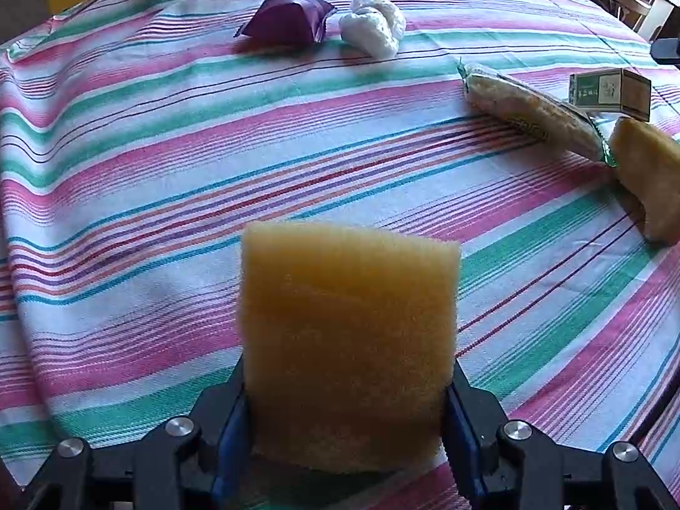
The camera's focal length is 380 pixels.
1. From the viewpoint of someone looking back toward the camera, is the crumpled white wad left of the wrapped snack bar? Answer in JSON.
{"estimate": "no"}
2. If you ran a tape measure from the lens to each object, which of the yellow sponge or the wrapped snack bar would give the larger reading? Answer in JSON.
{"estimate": "the wrapped snack bar"}
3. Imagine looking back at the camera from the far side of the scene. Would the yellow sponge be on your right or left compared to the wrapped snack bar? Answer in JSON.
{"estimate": "right"}
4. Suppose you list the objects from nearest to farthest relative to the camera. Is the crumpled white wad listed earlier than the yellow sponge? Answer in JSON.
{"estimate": "no"}
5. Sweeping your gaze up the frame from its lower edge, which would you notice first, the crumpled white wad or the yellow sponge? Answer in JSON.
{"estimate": "the yellow sponge"}
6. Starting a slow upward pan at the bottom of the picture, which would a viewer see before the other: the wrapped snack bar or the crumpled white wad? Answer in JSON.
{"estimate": "the wrapped snack bar"}
